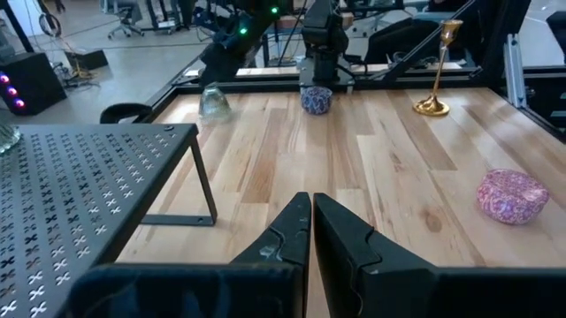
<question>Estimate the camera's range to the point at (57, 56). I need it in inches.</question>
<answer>134.4 inches</answer>
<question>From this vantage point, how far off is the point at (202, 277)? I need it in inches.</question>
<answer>1.4 inches</answer>
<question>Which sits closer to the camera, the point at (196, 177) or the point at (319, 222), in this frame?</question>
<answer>the point at (319, 222)</answer>
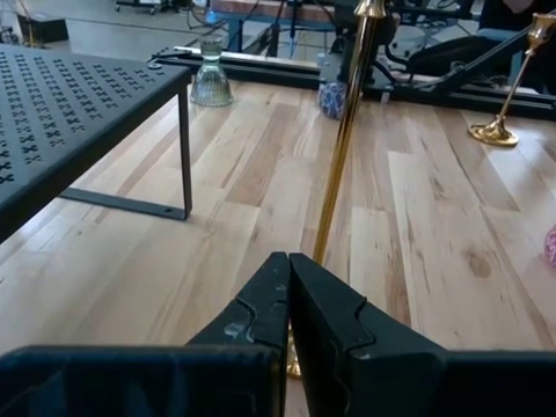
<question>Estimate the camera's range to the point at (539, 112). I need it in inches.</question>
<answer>25.5 inches</answer>
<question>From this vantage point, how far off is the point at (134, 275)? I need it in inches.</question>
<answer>11.1 inches</answer>
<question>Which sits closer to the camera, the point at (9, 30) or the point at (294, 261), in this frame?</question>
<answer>the point at (294, 261)</answer>
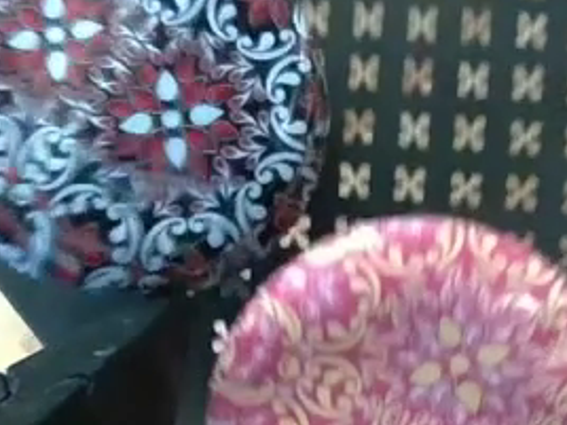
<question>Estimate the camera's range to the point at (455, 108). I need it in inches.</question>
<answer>5.4 inches</answer>
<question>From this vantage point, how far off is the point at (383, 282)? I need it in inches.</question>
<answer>3.1 inches</answer>
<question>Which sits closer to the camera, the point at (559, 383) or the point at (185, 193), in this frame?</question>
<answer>the point at (559, 383)</answer>
